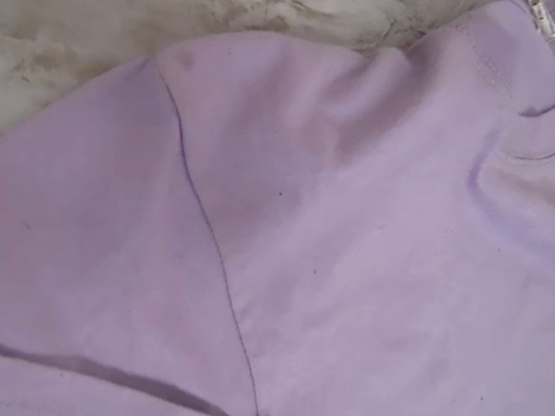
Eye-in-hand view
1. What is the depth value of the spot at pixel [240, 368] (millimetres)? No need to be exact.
199
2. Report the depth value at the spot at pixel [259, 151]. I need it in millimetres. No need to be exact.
204
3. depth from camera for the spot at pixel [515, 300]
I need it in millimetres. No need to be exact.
299
